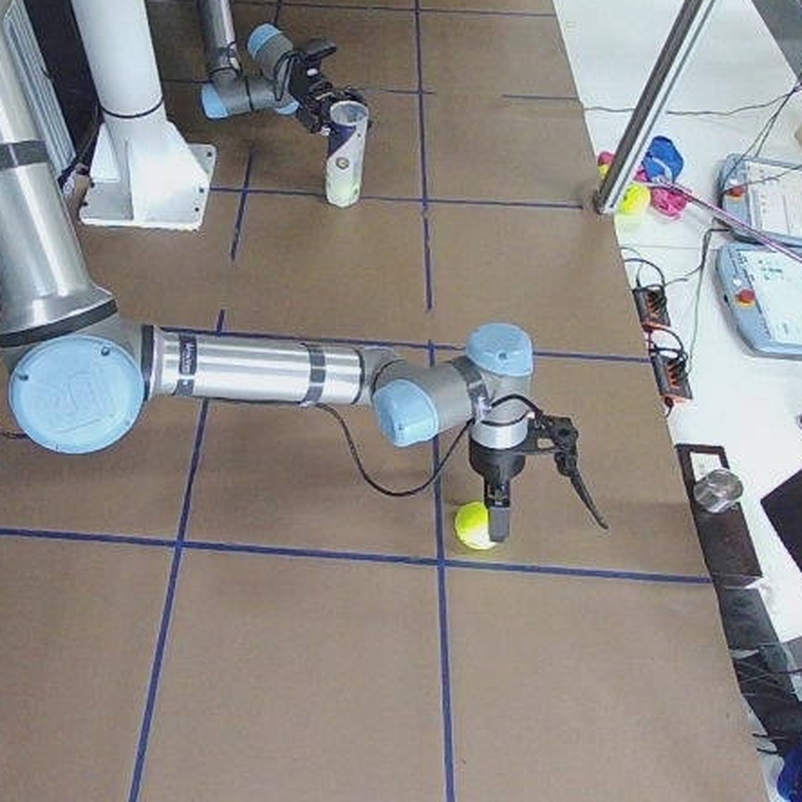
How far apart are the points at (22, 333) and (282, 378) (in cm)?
32.7
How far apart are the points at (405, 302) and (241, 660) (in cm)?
70.7
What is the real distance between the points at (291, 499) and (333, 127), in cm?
72.2
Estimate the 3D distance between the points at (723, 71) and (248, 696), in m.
2.110
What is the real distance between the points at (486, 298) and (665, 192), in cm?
64.3
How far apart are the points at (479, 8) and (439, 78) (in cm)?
39.7
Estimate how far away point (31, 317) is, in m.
0.597
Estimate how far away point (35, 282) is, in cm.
59.9
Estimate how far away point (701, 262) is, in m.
1.502
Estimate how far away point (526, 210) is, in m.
1.449
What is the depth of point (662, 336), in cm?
136.9
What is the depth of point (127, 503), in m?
1.062
